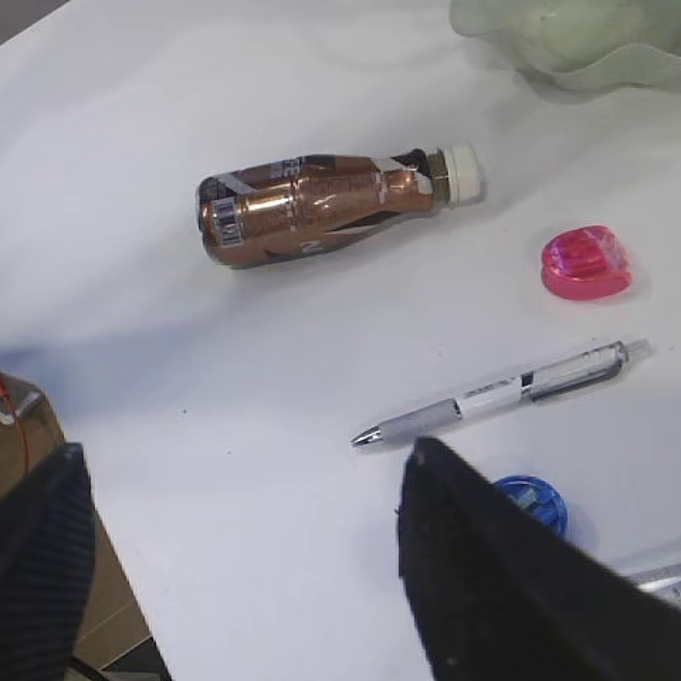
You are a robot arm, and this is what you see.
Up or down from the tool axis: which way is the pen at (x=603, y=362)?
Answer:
down
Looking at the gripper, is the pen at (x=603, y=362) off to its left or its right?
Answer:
right
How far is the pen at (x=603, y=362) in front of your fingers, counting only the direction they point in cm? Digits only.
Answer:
19.2
